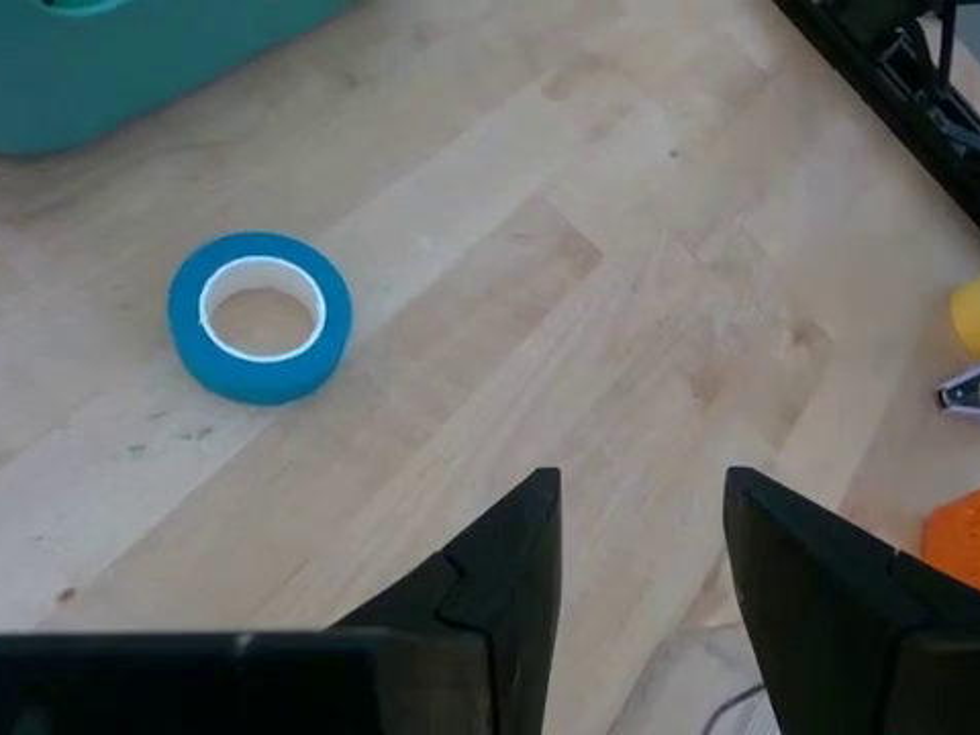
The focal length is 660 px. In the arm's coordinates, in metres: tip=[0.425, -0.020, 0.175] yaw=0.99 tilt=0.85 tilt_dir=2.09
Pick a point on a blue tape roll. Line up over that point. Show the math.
Blue tape roll: pixel (260, 317)
Where the gripper would land: (395, 577)
Error right in the image ≈ -0.064 m
Error up in the image ≈ 0.096 m
Image right, in the arm's axes = (cos(yaw), sin(yaw)) = (cos(0.99), sin(0.99)) = (0.549, 0.836)
Image up, in the arm's axes = (-sin(yaw), cos(yaw)) = (-0.836, 0.549)
Move = error right × image right + error up × image up = -0.064 × (0.549, 0.836) + 0.096 × (-0.836, 0.549) = (-0.115, -0.001) m
Goal = tip + move = (0.425, -0.020) + (-0.115, -0.001) = (0.310, -0.021) m
Length of the move = √((-0.115)² + (-0.001)²) = 0.115 m
Lined up before moving (within 0.02 m)? 0.115 ≥ 0.02, so no
